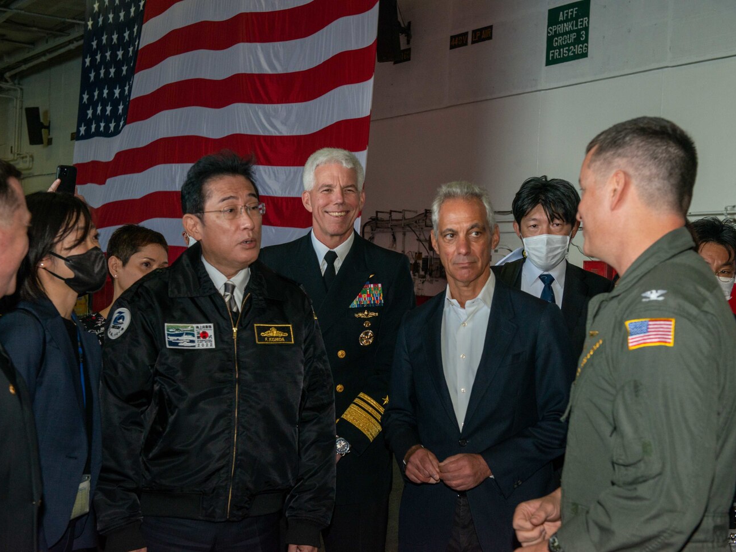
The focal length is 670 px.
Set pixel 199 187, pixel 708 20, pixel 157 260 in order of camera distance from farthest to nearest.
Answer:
pixel 708 20
pixel 157 260
pixel 199 187

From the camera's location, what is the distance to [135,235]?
11.9ft

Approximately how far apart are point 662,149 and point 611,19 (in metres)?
8.75

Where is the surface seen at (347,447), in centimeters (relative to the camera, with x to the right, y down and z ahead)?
(-8, 62, 244)

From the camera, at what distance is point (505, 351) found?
2174mm

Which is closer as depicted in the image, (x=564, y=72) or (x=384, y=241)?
(x=564, y=72)

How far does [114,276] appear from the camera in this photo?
3660mm

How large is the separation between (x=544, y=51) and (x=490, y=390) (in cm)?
887

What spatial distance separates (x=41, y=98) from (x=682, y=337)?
20.2m

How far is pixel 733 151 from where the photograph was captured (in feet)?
26.2

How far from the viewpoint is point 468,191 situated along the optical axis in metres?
2.33

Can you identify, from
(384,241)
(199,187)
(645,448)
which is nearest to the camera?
(645,448)

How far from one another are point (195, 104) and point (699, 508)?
19.0ft

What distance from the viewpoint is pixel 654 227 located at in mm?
1362

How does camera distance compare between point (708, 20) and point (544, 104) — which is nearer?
point (708, 20)

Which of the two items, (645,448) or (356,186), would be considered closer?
(645,448)

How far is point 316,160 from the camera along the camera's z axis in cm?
271

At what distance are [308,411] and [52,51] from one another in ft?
56.8

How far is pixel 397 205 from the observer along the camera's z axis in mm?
12582

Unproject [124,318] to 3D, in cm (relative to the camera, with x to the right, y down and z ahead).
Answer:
(-73, 13, 203)

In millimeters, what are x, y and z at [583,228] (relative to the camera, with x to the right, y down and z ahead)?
(481, -107, 1498)

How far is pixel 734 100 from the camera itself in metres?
7.95

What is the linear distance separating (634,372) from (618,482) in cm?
21
